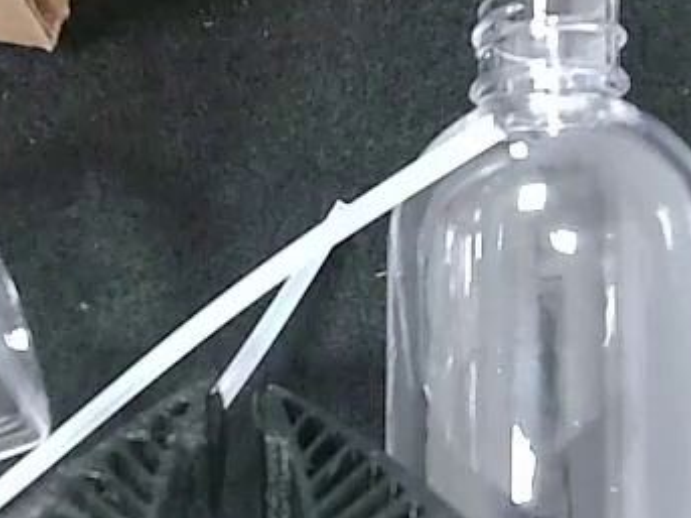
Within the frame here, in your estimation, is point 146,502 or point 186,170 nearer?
point 146,502

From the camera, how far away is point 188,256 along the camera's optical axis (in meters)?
0.154

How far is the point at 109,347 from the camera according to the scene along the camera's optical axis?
15.1cm

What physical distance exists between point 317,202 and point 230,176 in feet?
0.051

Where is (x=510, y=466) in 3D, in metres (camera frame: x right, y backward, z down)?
(0.024, -0.134, 0.030)

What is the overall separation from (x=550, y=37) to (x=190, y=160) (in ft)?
0.202

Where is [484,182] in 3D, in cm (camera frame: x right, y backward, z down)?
(2.2, -14.5, -1.2)

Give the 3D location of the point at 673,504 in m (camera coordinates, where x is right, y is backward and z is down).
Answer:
(0.051, -0.145, 0.038)

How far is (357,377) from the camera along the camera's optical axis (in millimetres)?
154

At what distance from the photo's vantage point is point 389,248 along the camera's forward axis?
0.156 m

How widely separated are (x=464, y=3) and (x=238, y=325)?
2.68 inches

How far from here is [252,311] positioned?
0.502 ft

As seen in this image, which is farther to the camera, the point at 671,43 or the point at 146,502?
the point at 671,43

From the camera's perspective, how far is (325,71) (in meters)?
0.159

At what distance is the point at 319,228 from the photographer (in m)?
0.153

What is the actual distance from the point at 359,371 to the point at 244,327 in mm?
21

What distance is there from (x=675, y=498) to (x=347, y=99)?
8.3cm

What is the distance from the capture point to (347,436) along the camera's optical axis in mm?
119

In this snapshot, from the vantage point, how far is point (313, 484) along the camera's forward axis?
0.367 feet

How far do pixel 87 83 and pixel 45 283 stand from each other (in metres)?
0.035
